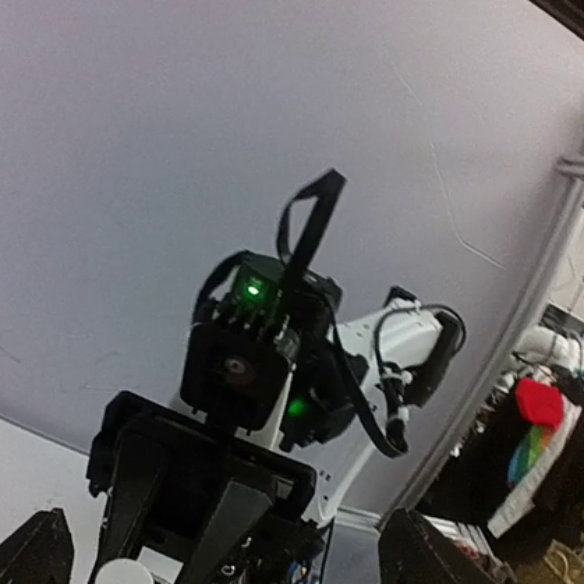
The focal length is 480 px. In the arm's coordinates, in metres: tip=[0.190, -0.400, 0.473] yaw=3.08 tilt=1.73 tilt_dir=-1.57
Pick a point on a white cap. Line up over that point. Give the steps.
White cap: at (124, 583)
Where the gripper would land: below the image
Gap right in the image ≈ -0.018 m
Gap up in the image ≈ 0.008 m
Image right, in the arm's axes = (cos(yaw), sin(yaw)) = (cos(3.08), sin(3.08)) = (-0.998, 0.062)
Image up, in the arm's axes = (-sin(yaw), cos(yaw)) = (-0.062, -0.998)
Move = gap right * image right + gap up * image up = -0.018 * (-0.998, 0.062) + 0.008 * (-0.062, -0.998) = (0.017, -0.009) m
Goal = tip + move = (0.190, -0.400) + (0.017, -0.009) = (0.207, -0.409) m
Length of the move = sqrt(0.017^2 + (-0.009)^2) = 0.019 m
Lined up already (within 0.02 m)? 0.019 < 0.02, so yes
